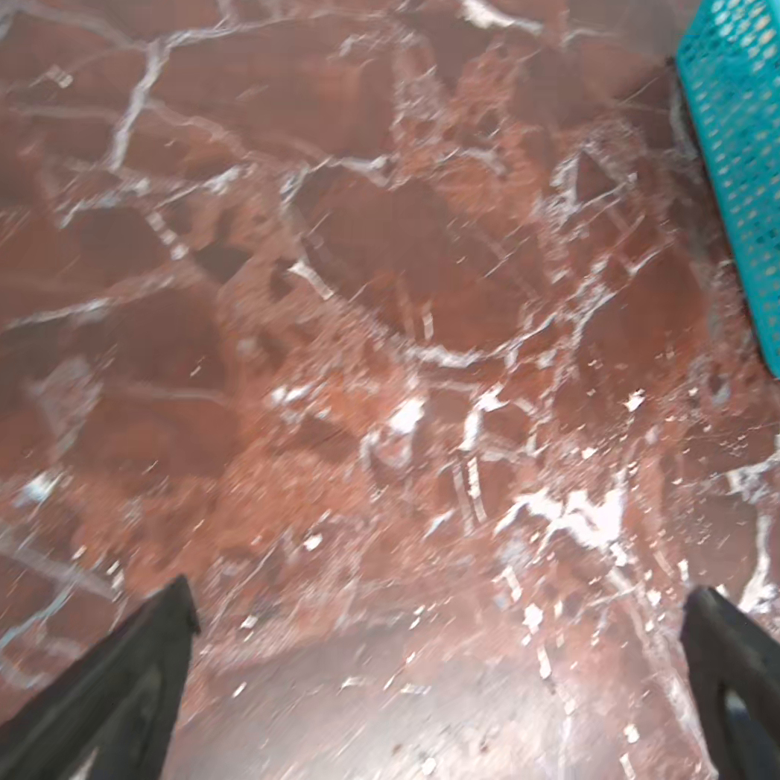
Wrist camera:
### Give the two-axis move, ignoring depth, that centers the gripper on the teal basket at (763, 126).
Right: 23.4 cm, then up: 5.0 cm

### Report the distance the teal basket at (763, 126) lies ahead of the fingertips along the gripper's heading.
About 31.0 cm

